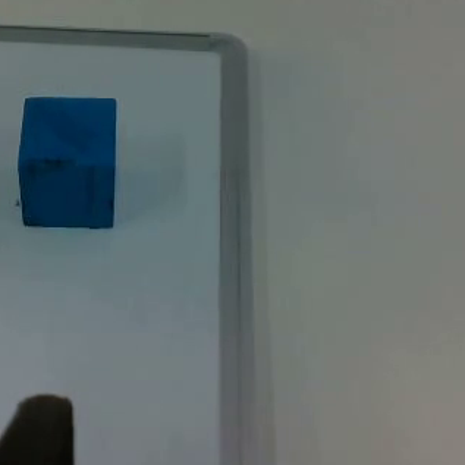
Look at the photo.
Input: Determine the physical width of the blue cube.
[A] 3 in [B] 5 in [C] 2 in
Output: C
Input: How long is the blue cube from one end to the other?
[A] 8 in [B] 3 in [C] 5 in [D] 1 in
Output: B
Input: Estimate how far from the lens the blue cube is.
[A] 12 in [B] 18 in
Output: B
